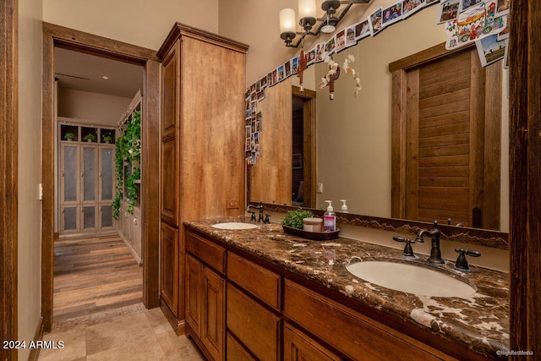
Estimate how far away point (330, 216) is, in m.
1.58
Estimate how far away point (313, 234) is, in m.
1.54
